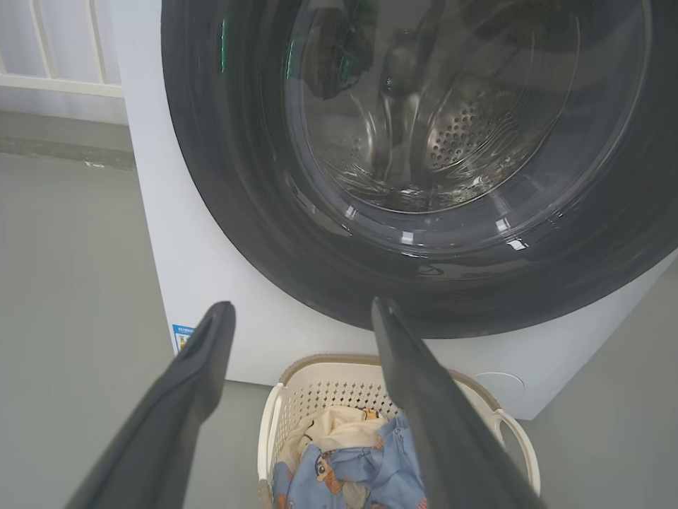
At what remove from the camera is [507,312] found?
383 mm

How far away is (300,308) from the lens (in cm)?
44.6

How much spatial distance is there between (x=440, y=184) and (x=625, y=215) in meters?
0.164

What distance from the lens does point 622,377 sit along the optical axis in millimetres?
706

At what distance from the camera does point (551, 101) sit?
322 mm

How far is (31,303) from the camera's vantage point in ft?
2.045

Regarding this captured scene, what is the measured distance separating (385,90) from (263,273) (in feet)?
0.726

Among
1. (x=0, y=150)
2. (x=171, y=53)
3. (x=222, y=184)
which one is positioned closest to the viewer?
(x=171, y=53)

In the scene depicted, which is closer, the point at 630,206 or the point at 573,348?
the point at 630,206

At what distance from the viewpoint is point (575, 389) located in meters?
0.664

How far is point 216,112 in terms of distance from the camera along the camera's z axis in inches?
11.14

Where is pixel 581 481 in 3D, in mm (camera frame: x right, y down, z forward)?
(353, 330, 526)

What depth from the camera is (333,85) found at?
0.317 metres

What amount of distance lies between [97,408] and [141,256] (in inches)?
14.93

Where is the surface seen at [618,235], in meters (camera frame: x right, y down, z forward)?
(0.254, -0.017, 0.331)

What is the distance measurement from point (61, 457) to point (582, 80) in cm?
72.0

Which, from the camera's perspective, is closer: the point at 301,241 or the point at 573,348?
the point at 301,241
